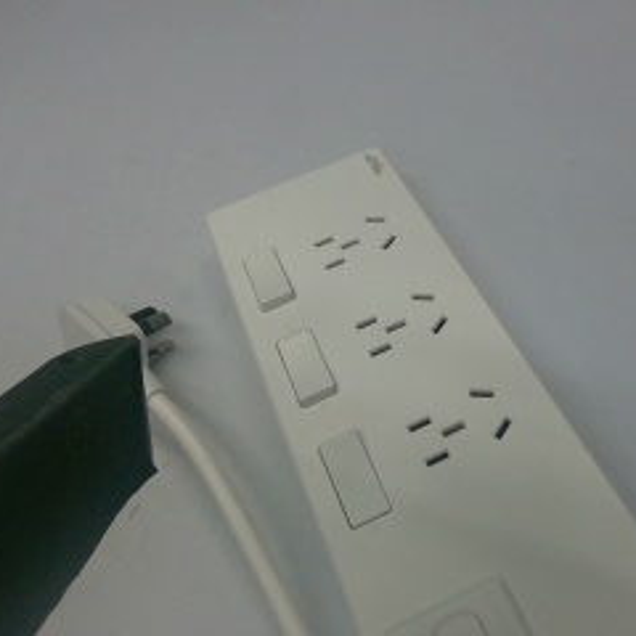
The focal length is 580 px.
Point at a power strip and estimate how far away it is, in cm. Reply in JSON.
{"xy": [483, 536], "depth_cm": 16.7}
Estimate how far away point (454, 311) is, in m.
0.210
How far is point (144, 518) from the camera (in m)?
0.205
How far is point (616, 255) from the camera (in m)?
0.245
